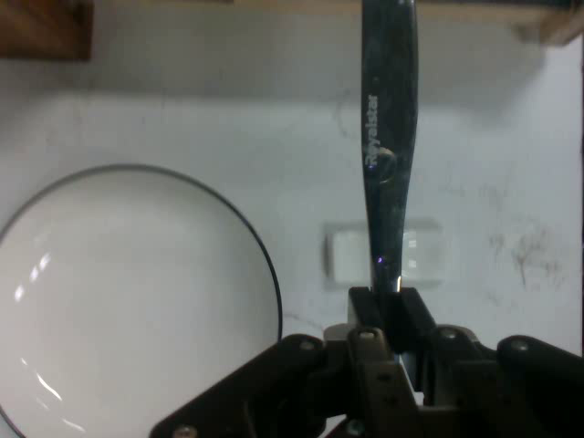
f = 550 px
- Looking at this photo, what's the depth of the plate at pixel 128,300 in meters? Roughly is fine. Leave out the unit.
= 0.34
- Tell me the distance from the viewpoint to the knife blade at pixel 388,155. (Unit: meters) Roughly is fine. Leave out the unit.
= 0.17
- Give the 3D distance separating the plate at pixel 128,300 and the knife blade at pixel 388,155. (Unit: meters) Roughly is fine. Leave out the unit.
= 0.22
- Tell me the distance from the camera to the spot at pixel 209,224. (Unit: meters) Roughly is fine. Leave out the unit.
= 0.34
- please estimate depth for the spot at pixel 92,345
(Unit: meters) Roughly is fine. Leave out the unit.
= 0.34
- Tell me the distance from the viewpoint to the spot at pixel 482,234. (Unit: meters) Roughly is fine. Leave out the unit.
= 0.34
- distance from camera to the spot at pixel 281,89 in meters? Roughly is fine. Leave out the unit.
= 0.35
